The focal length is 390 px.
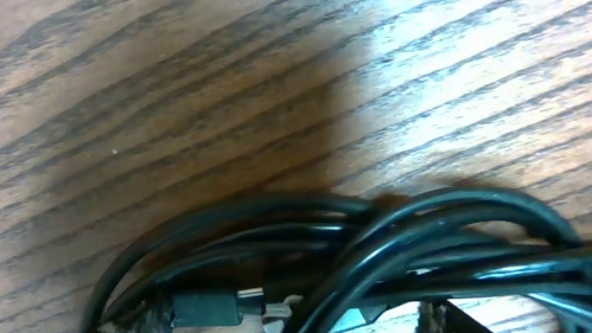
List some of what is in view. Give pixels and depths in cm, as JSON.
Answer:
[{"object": "plug", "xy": [228, 307], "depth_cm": 9.8}]

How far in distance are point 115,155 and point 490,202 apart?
9.1cm

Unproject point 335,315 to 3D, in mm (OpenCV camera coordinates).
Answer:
(10, 37, 94)

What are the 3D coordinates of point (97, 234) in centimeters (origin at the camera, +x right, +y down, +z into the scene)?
(-5.0, 1.7, 9.7)

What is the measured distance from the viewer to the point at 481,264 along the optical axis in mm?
95

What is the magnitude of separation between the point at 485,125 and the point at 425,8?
0.101 ft

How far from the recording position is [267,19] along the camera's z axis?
0.08 meters

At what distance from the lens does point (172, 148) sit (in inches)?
3.60

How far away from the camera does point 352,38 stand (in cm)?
8.6

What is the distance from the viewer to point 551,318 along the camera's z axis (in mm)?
108

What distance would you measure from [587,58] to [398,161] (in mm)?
49

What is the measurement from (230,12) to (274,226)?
0.166 ft

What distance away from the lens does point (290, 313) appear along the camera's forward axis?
0.10 metres

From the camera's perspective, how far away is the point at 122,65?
8.6cm

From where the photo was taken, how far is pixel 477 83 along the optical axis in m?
0.09
